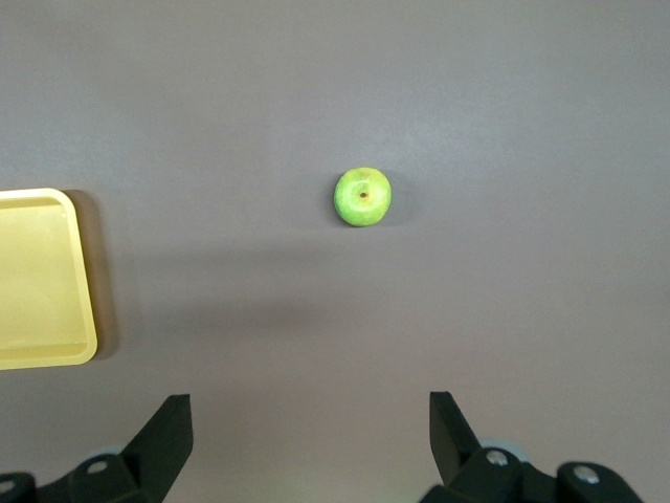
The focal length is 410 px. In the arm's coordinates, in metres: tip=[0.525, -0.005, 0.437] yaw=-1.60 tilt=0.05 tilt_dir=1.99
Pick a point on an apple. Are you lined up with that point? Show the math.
Apple: pixel (361, 196)
Spot straight below the gripper: (340, 252)
Error right in the image ~ 0.030 m
Error up in the image ~ 0.081 m
Image right, in the arm's axes = (cos(yaw), sin(yaw)) = (cos(-1.60), sin(-1.60)) = (-0.029, -1.000)
Image up, in the arm's axes = (-sin(yaw), cos(yaw)) = (1.000, -0.029)
Move = error right * image right + error up * image up = 0.030 * (-0.029, -1.000) + 0.081 * (1.000, -0.029) = (0.080, -0.032) m
Target = tip + move = (0.525, -0.005) + (0.080, -0.032) = (0.605, -0.037) m
Distance to move = sqrt(0.080**2 + (-0.032)**2) = 0.086 m
Lined up (within 0.02 m)? 0.086 >= 0.02, so no
